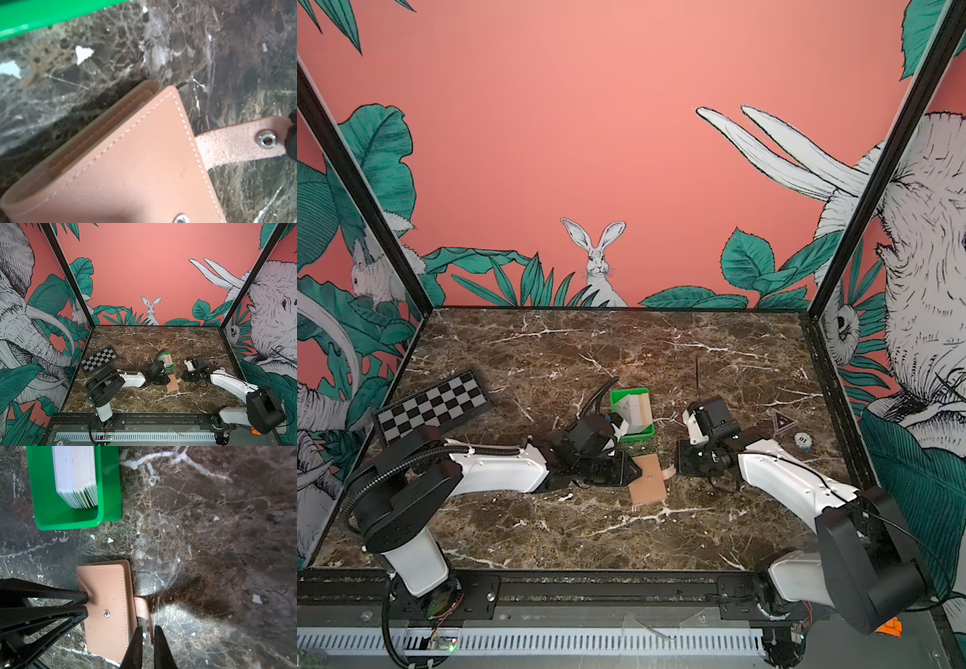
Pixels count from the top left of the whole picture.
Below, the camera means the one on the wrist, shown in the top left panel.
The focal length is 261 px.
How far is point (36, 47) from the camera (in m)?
0.091
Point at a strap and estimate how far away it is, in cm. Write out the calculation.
Location: (234, 146)
Endpoints: (241, 123), (249, 161)
Apparent size = √((249 - 241)² + (161 - 123)²) = 39 px
Actual size ≈ 1.9 cm
Depth = focal length × actual size / apparent size = 261 × 1.9 / 39 = 12.7 cm
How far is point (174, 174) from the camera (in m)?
0.112
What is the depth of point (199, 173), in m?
0.122
